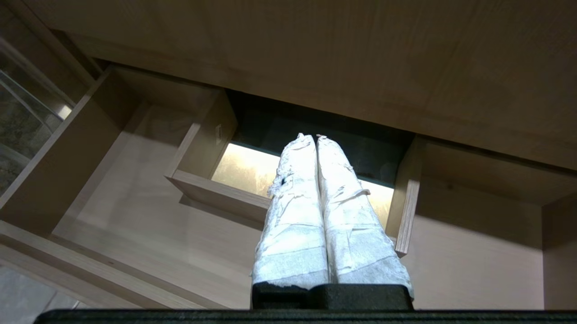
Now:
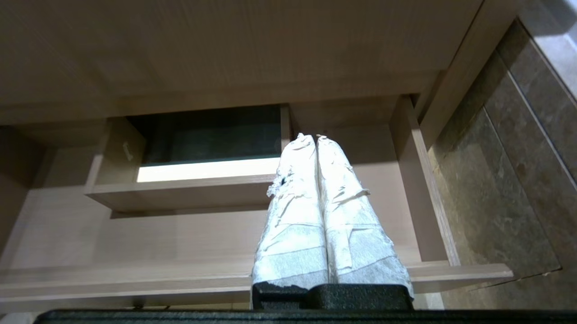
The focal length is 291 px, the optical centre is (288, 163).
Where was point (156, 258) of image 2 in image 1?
[211, 266]
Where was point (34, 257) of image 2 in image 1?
[98, 213]
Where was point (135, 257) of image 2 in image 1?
[190, 254]
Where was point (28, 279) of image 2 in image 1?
[86, 234]
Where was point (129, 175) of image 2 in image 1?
[210, 160]
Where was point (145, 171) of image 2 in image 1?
[227, 159]
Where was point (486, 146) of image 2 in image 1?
out of view
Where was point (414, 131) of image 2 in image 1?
out of view
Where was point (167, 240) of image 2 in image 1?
[229, 249]
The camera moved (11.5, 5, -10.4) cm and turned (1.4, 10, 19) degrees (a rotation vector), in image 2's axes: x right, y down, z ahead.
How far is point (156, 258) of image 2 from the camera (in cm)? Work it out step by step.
Match in image 1: (211, 266)
Lens distortion: small
Without the rotation = (211, 266) rotated by (-1.4, -10, -19) degrees = (196, 309)
Parallax in y = 309 − 258 = 51 px
Pixels from centre = 309 − 163 = 146 px
Depth = (focal length × move down − pixels from centre × move ahead) ÷ parallax = (291 × 5 − 146 × (-10.4)) ÷ 51 = (1455 − (-1518.4)) ÷ 51 = 2973.4 ÷ 51 = 58.3 cm
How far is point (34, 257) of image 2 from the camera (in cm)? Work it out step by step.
Match in image 1: (98, 213)
Lens distortion: small
Without the rotation = (98, 213) rotated by (-1.4, -10, -19) degrees = (48, 305)
Parallax in y = 305 − 257 = 48 px
Pixels from centre = 305 − 163 = 142 px
Depth = (focal length × move down − pixels from centre × move ahead) ÷ parallax = (291 × 5 − 142 × (-10.4)) ÷ 48 = (1455 − (-1476.8)) ÷ 48 = 2931.8 ÷ 48 = 61.1 cm
